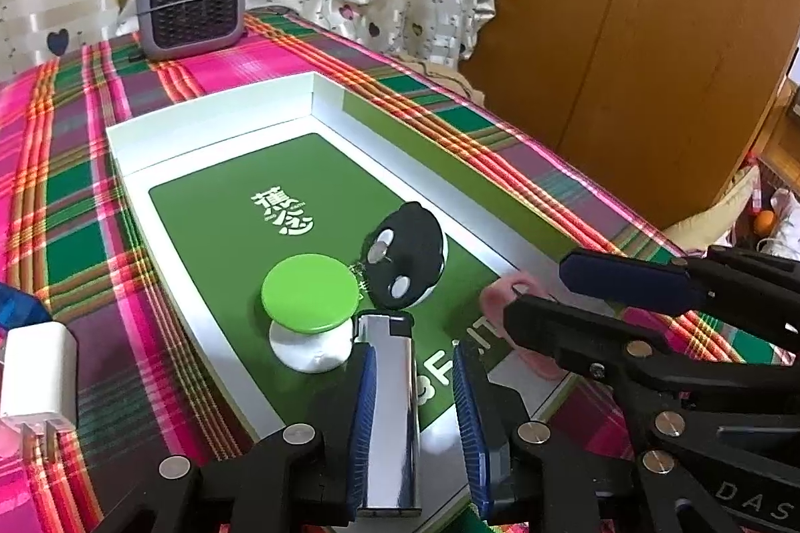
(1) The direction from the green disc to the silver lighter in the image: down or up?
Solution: down
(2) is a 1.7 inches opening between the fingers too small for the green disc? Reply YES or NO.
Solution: NO.
